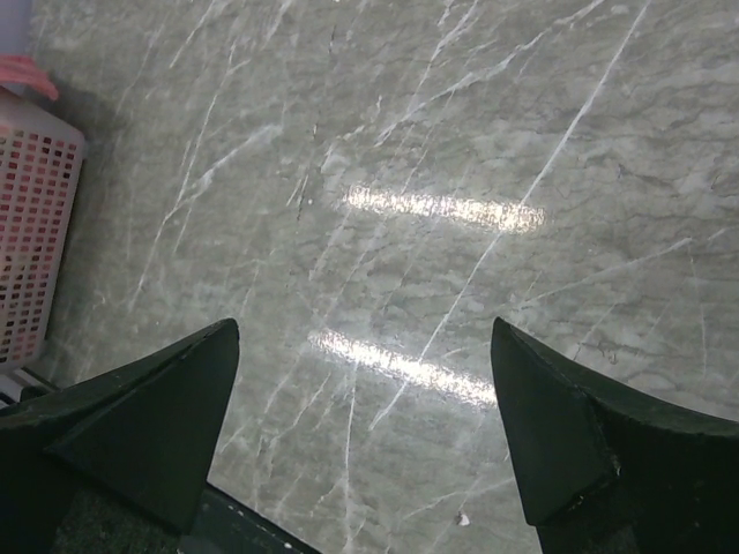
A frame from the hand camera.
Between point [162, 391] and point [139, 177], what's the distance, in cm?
Roughly 43 cm
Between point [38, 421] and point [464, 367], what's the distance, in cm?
Roughly 25 cm
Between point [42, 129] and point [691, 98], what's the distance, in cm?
Roughly 54 cm
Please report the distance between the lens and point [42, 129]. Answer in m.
Roughly 0.45 m
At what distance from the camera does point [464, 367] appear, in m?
Roughly 0.29 m
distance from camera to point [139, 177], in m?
Roughly 0.46 m
